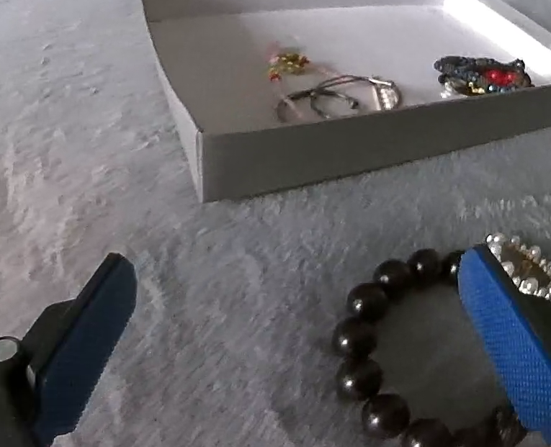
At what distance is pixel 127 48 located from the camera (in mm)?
264

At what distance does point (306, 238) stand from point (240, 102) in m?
0.095

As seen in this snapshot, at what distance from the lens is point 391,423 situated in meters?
0.119

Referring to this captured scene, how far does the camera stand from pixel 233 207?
183 millimetres

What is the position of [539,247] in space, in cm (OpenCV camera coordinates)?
(12.0, 1.6, 17.8)

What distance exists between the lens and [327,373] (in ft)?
0.452

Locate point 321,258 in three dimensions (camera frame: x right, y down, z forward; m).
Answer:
(0.017, 0.014, 0.169)

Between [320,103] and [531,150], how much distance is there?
129 mm

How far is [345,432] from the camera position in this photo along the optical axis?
0.124 m

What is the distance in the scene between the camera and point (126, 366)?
0.434 ft

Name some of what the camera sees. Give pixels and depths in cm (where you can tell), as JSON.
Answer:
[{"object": "small coloured charm", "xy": [289, 63], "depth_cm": 25.6}, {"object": "shallow grey tray", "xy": [400, 151], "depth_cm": 19.9}, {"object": "black bead bracelet", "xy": [371, 389]}, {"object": "pearl-and-crystal brooch", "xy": [529, 270], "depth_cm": 16.5}]

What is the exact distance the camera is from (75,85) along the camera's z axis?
0.759ft

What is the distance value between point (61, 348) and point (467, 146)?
213mm

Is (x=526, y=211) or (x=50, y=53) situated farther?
(x=50, y=53)

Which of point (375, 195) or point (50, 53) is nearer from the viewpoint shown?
point (375, 195)

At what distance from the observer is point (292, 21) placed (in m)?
0.304

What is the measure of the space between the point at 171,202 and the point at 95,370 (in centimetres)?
10.2

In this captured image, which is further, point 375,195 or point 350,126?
point 375,195
